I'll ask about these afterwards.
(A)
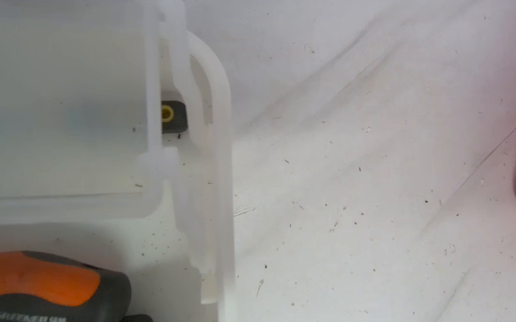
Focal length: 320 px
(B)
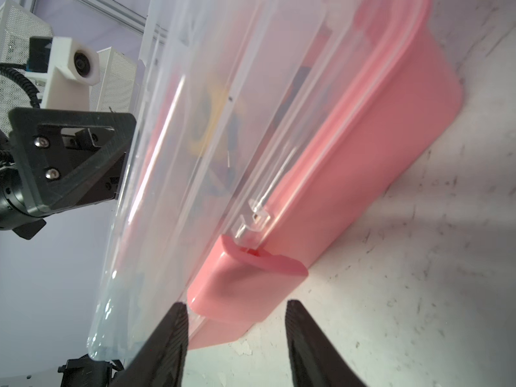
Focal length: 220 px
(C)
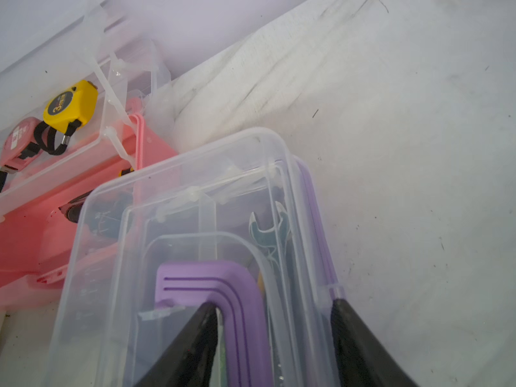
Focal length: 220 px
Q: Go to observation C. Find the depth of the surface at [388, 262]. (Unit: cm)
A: I'd say 18.0 cm.
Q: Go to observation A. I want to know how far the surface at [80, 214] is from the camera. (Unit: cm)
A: Roughly 18.6 cm.
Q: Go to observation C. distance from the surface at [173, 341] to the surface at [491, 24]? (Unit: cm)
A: About 38.9 cm, straight-line.
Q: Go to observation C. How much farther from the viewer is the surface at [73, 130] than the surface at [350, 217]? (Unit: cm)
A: Approximately 7.1 cm.
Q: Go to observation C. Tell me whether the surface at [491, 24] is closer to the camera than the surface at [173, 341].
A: no
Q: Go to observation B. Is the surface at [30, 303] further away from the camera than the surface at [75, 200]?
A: yes
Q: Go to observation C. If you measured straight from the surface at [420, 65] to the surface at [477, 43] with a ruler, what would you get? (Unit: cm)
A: Around 5.8 cm, point to point.
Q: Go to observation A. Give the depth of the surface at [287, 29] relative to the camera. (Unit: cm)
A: 20.6 cm, roughly.
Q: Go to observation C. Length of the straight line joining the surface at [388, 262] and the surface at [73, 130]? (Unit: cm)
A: Close to 36.8 cm.
